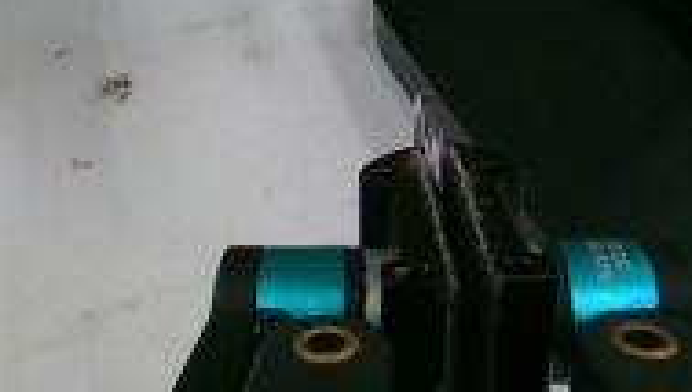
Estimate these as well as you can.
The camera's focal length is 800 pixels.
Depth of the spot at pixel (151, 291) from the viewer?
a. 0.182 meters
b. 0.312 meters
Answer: b
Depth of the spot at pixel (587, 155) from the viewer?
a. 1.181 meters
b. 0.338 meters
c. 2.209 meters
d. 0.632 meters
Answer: b
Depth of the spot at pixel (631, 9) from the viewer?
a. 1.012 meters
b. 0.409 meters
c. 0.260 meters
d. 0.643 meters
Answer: b
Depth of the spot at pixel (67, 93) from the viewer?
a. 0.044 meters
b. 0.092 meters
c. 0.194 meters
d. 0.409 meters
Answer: d
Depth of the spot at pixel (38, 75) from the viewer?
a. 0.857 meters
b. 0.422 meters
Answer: b
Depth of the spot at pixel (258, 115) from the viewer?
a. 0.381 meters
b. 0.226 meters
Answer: a
